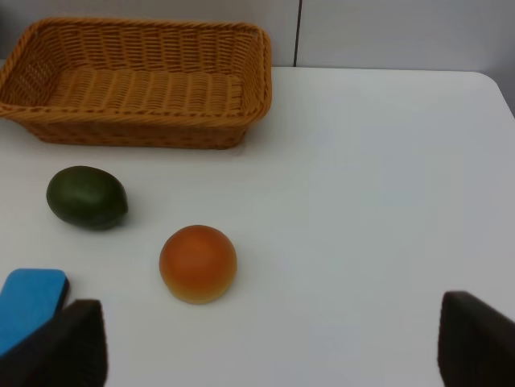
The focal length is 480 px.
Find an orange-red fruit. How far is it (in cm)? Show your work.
Pixel: (199, 263)
Edges: (181, 229), (216, 299)
Span in pixels = √((216 − 181)² + (299 − 229)²) = 78 px
Actual span ≈ 6.6 cm
Depth = focal length × actual span ÷ span in pixels = 480 × 6.6 ÷ 78 = 40.6 cm
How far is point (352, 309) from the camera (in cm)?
42.1
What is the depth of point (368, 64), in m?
0.676
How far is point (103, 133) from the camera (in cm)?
52.4
